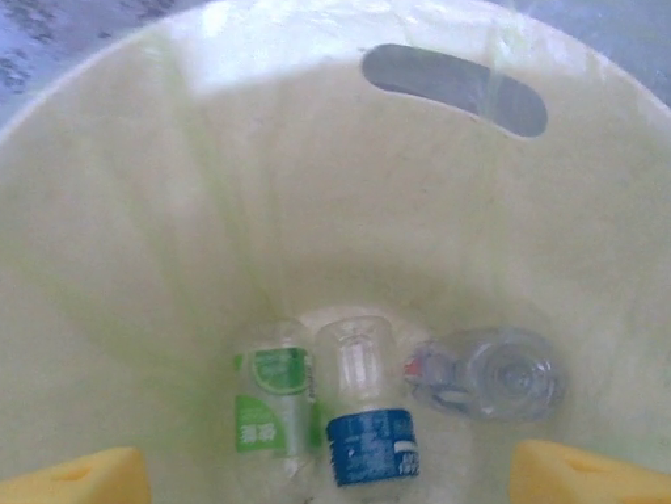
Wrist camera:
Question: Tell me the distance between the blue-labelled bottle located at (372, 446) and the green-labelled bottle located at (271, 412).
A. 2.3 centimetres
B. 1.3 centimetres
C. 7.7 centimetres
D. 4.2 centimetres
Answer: C.

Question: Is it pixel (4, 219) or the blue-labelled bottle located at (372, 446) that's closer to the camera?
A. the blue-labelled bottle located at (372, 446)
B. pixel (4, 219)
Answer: B.

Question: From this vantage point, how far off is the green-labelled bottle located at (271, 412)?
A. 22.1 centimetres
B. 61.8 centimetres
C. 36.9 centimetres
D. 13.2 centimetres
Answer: C.

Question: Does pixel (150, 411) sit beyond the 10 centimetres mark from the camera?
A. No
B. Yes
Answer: B.

